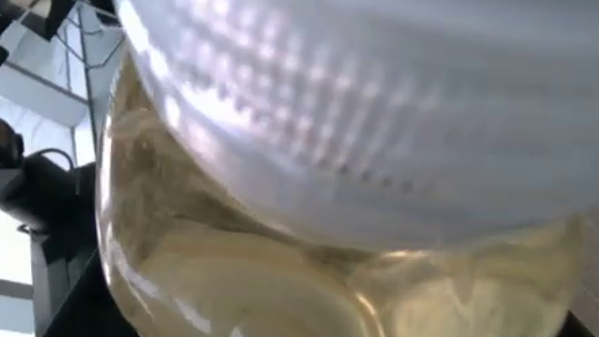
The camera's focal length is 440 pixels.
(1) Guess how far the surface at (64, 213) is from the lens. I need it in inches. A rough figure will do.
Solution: About 21 inches.
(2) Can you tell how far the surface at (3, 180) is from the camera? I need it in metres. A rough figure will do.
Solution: It's roughly 0.49 metres from the lens.
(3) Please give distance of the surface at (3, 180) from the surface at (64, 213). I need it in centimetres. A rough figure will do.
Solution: 9 centimetres
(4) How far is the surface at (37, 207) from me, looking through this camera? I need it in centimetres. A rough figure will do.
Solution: It's 52 centimetres away.
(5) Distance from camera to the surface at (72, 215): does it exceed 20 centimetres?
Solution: yep
